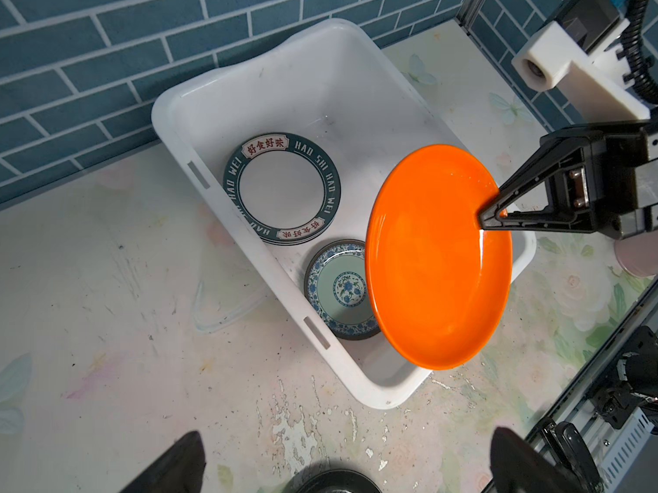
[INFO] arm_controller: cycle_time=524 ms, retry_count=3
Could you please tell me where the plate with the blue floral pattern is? It is inside the white plastic bin, next to the plate with lettering on its rim.
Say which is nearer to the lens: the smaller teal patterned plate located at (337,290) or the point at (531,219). the point at (531,219)
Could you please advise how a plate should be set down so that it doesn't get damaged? Lower it gently and keep it level.
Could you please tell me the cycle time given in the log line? The cycle time is 524 ms.
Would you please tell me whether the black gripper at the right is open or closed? It is closed on the edge of the orange plate.
